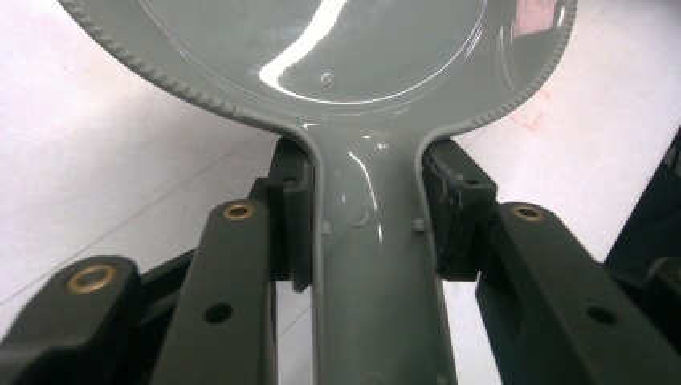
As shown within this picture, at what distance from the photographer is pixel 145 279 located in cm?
7.0

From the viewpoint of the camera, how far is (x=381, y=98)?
11.4 centimetres

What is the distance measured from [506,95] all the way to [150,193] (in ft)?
0.55

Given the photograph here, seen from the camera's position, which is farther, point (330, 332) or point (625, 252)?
point (625, 252)

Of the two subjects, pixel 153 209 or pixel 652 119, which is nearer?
pixel 153 209

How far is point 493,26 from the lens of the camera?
0.13 metres

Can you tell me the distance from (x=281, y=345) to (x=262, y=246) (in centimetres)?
10.7

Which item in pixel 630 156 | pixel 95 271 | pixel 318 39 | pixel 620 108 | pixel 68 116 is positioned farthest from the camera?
pixel 620 108

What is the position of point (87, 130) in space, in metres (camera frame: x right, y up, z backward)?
(-0.135, 0.033, -0.185)

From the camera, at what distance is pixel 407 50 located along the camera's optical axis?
119 mm

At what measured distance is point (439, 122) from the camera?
0.346 feet

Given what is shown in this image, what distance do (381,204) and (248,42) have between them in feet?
0.22

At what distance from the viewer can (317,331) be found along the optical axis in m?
0.08

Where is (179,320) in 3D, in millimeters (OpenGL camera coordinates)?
(-23, -19, -51)

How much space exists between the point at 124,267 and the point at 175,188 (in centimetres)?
12.9

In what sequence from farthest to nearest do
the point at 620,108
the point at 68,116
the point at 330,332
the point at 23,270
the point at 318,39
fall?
the point at 620,108
the point at 68,116
the point at 23,270
the point at 318,39
the point at 330,332

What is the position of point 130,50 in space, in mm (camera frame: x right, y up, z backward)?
(-51, 35, -85)

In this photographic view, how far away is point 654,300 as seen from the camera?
6.2 centimetres

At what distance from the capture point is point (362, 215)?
0.09m

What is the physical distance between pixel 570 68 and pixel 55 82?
0.36 m

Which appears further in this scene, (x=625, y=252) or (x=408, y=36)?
(x=625, y=252)

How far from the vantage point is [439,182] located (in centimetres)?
8.8

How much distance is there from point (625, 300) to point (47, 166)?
0.23 metres
